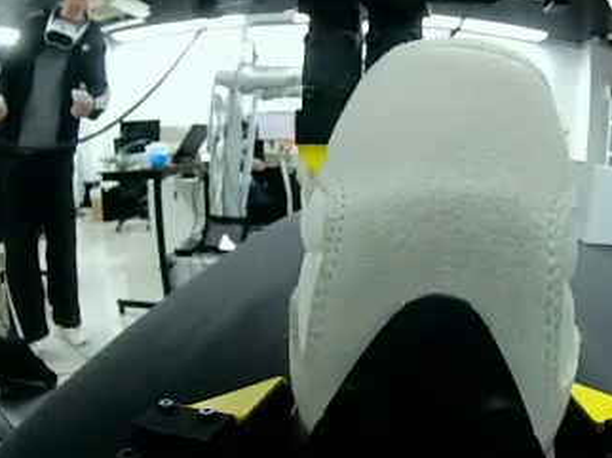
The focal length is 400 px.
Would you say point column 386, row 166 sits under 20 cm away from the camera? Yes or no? Yes
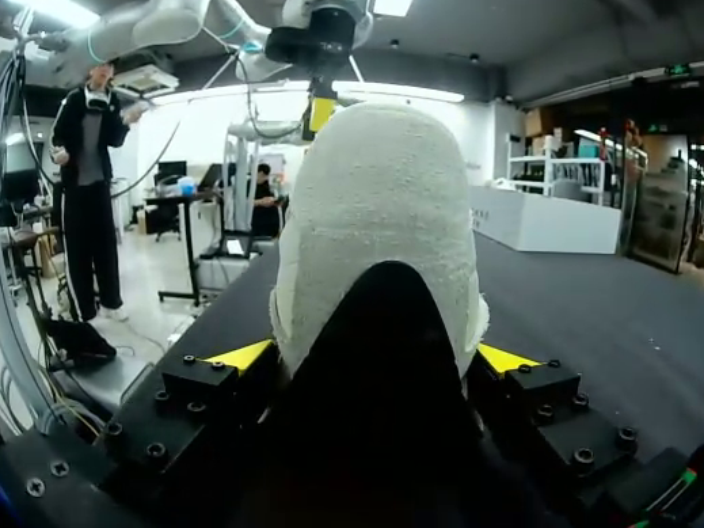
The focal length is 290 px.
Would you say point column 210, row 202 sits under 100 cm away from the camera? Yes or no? No
